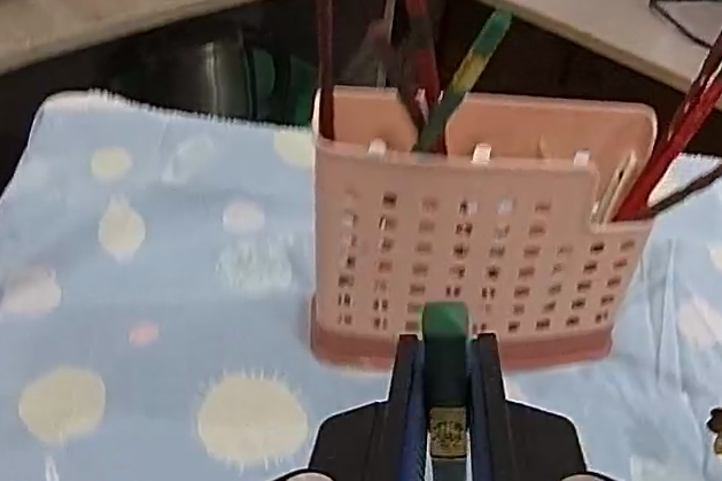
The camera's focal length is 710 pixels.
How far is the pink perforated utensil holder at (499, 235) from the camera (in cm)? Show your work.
Real span ≈ 17.9 cm
Edge pixels: (314, 224), (645, 240)
Span in the image = √((645 − 314)² + (240 − 224)²) = 331 px
Distance = focal length × real span / span in the image = 710 × 17.9 / 331 = 38.4 cm
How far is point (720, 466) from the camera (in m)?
0.36
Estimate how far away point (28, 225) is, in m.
0.43
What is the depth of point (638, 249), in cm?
38.6
